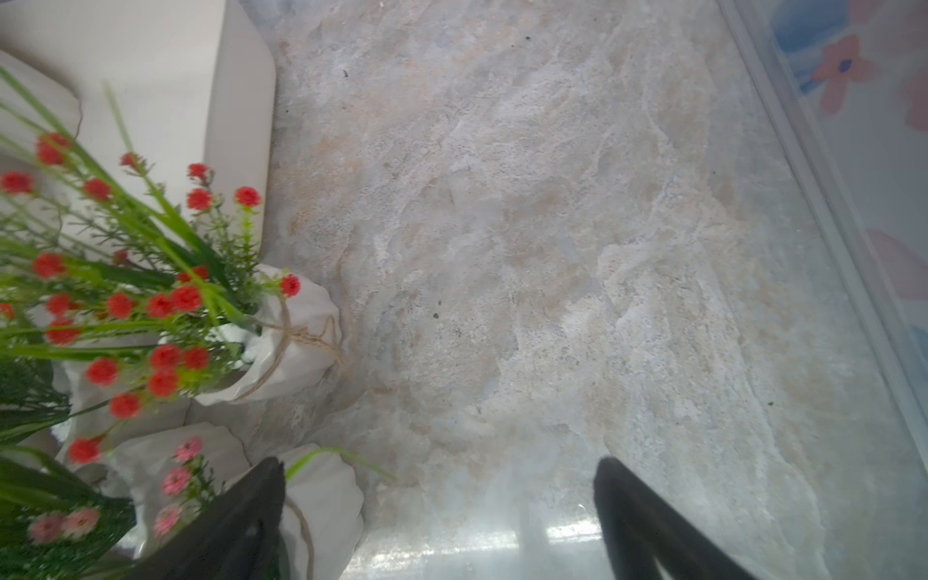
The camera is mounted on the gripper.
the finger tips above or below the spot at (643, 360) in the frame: below
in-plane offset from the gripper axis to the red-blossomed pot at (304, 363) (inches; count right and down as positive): -4.1, 2.5
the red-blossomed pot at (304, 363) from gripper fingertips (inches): 7.0
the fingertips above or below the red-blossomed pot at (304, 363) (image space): below
